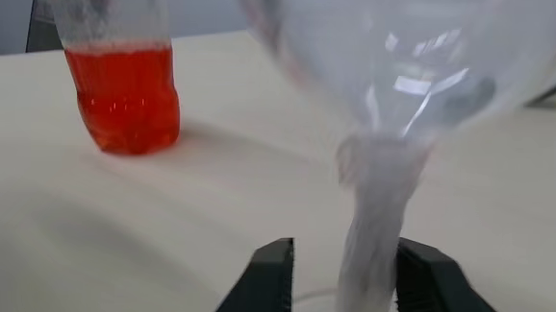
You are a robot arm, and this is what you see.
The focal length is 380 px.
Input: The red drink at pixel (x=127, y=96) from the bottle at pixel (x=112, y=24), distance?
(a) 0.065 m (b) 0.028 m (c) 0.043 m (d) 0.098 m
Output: c
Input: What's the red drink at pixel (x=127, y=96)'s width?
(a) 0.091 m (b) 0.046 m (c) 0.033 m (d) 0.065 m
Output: d
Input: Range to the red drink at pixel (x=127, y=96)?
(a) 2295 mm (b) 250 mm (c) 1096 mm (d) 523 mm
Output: b
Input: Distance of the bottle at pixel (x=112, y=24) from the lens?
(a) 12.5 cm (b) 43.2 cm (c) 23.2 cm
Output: c
